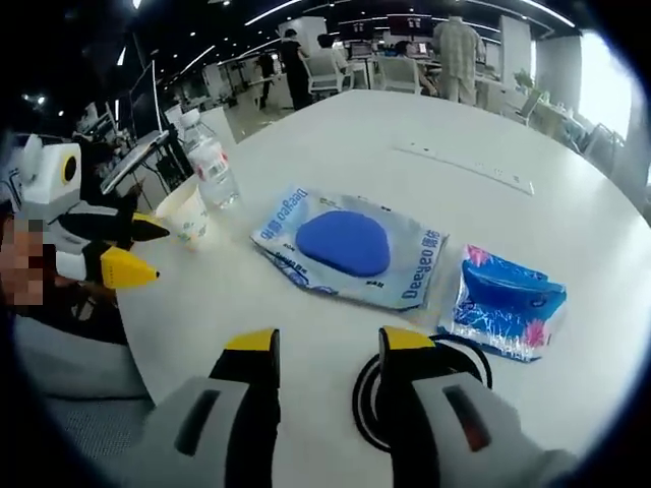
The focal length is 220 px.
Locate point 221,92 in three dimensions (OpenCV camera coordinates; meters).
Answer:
(-2.664, -3.654, 3.881)

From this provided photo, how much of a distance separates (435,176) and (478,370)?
286 millimetres

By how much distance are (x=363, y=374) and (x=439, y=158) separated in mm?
371

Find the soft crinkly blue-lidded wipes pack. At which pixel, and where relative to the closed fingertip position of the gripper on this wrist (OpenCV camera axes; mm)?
(350, 248), offset (11, -46, 96)

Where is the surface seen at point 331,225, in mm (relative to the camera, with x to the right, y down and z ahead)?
(2, -17, 247)

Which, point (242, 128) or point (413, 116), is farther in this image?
point (242, 128)

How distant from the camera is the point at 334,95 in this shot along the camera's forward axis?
2.29m

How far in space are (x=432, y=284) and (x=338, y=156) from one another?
295 millimetres

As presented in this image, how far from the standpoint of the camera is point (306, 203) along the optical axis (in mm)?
279

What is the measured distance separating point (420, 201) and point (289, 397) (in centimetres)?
27.4

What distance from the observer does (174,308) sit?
0.21 meters

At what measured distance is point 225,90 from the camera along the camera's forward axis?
154.23 inches

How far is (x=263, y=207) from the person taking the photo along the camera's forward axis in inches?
12.38

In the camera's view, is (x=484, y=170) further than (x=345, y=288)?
Yes

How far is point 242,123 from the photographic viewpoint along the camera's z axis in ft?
11.15

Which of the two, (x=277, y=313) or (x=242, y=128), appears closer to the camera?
(x=277, y=313)

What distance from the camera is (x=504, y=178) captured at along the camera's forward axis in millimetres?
284

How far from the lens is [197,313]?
20.6 centimetres
